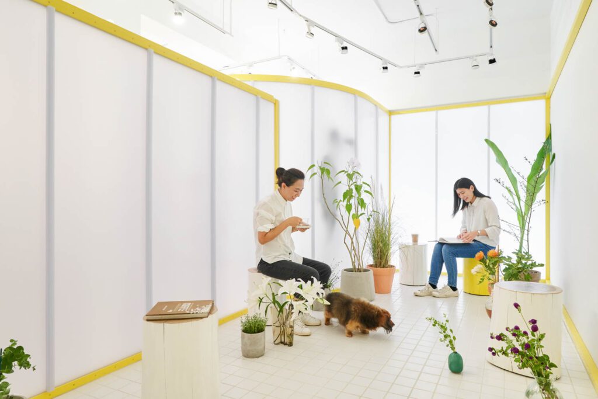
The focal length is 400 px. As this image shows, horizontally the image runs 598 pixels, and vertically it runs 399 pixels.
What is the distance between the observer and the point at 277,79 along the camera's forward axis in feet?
14.1

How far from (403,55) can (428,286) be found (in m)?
3.54

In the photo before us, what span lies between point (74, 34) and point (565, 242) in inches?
163

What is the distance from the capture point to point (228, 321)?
3.51m

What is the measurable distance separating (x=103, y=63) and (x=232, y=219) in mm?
1630

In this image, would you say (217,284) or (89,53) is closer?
(89,53)

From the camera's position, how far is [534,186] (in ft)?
14.8

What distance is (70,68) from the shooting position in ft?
7.37

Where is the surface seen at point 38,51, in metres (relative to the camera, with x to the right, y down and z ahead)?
(-1.35, -0.77, 2.10)

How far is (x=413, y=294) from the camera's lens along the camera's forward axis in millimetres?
4562

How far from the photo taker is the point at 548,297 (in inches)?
90.8

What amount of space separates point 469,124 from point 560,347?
4.03 meters

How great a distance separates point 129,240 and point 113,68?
1085 mm

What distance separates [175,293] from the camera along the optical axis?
2951 mm

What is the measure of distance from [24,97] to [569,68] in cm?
391

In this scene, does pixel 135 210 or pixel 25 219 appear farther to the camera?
pixel 135 210

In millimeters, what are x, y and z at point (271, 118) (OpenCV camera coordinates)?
(-284, -825, 4133)

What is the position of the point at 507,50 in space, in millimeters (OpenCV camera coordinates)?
(2815, -2008, 5441)

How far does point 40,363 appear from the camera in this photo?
210cm

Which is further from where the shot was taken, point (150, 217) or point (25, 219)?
point (150, 217)

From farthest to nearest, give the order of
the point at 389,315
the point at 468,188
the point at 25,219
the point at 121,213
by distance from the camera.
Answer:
the point at 468,188, the point at 389,315, the point at 121,213, the point at 25,219

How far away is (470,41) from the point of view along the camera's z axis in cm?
564

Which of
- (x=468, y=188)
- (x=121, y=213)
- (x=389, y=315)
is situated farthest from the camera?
(x=468, y=188)
